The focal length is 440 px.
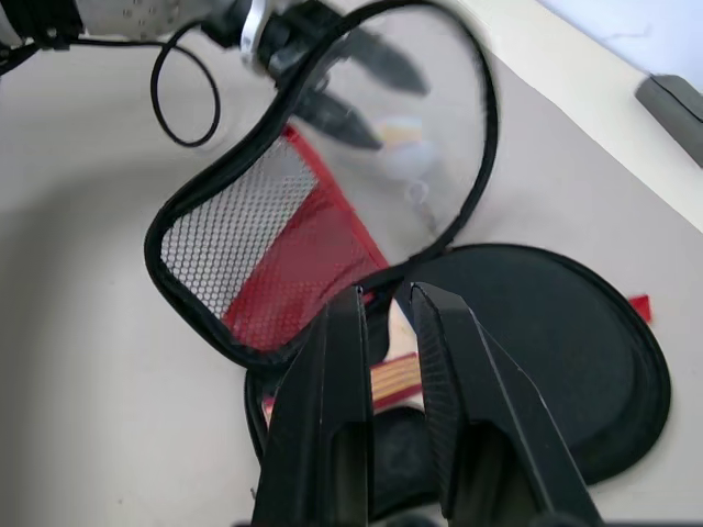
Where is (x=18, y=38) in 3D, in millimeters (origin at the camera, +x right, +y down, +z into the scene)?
(-216, -149, 280)

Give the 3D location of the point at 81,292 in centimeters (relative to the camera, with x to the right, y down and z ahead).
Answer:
(-17.7, 1.9, 28.6)

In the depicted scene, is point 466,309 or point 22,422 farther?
point 22,422

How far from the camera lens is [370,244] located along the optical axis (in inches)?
12.48

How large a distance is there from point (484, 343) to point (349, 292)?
0.105ft

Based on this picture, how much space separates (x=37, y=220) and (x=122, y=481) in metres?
0.211

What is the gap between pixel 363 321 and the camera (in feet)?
0.270

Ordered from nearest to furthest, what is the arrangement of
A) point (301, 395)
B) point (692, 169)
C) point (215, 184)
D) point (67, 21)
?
point (301, 395), point (215, 184), point (67, 21), point (692, 169)

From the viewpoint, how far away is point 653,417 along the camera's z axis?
0.253m

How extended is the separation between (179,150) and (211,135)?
0.031 meters

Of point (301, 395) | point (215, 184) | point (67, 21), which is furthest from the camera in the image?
point (67, 21)

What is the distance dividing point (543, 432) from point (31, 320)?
1.018 ft

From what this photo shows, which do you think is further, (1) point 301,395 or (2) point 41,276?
(2) point 41,276

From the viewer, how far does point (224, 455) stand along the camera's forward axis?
229mm

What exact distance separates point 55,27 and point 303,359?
32.2 centimetres

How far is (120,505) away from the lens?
0.696ft

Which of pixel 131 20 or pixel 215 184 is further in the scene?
pixel 131 20

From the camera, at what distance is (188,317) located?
203 mm

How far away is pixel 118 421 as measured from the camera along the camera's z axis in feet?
0.777

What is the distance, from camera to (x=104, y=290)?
28.7 cm

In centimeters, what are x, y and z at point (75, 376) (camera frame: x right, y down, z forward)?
(-15.9, 6.5, 25.1)

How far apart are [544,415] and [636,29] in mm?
693

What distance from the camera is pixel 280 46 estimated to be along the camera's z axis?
288 millimetres
